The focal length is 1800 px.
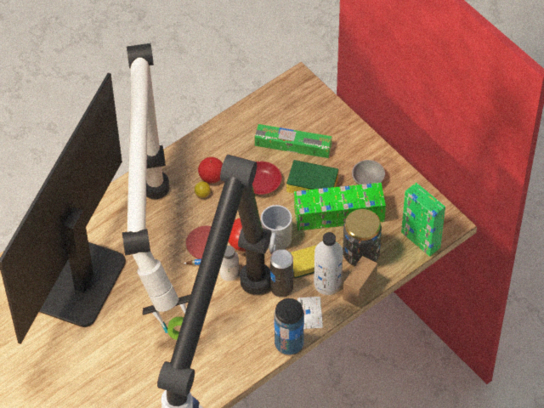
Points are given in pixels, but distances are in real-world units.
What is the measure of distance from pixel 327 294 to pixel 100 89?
29.04 inches

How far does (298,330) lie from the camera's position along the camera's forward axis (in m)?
4.083

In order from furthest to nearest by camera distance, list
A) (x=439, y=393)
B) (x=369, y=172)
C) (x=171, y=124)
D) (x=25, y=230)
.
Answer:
1. (x=171, y=124)
2. (x=439, y=393)
3. (x=369, y=172)
4. (x=25, y=230)

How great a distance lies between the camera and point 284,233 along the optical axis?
4.278 m

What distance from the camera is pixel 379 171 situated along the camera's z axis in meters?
4.446

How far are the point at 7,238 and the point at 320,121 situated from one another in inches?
52.78

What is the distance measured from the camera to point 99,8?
5.995m

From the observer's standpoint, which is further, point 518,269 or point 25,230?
point 518,269

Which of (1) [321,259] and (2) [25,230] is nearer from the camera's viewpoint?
(2) [25,230]

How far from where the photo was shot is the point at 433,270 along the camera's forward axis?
198.57 inches

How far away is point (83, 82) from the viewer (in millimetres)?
5816

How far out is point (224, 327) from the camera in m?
4.208

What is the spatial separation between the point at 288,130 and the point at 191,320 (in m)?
0.912

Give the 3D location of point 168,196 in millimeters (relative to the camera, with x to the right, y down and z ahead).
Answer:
(-254, -18, 4424)

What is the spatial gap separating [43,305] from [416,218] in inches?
35.47

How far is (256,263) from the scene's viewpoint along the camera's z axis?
4175 mm

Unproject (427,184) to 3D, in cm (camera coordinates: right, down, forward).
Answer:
(38.5, -4.7, 443.9)
